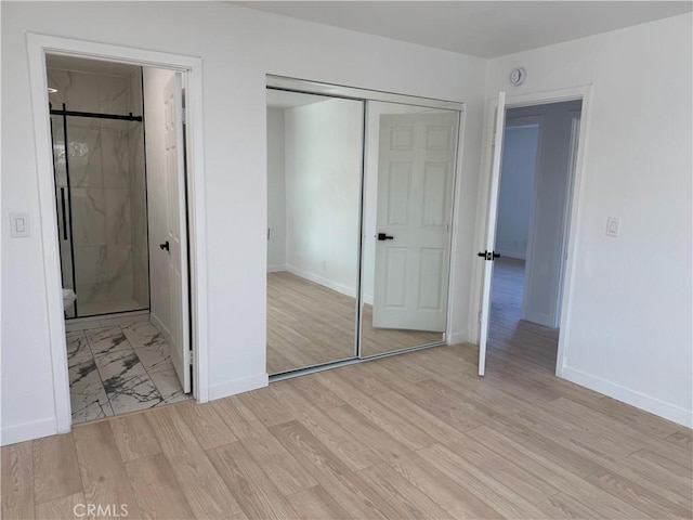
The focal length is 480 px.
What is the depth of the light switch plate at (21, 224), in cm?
240.0
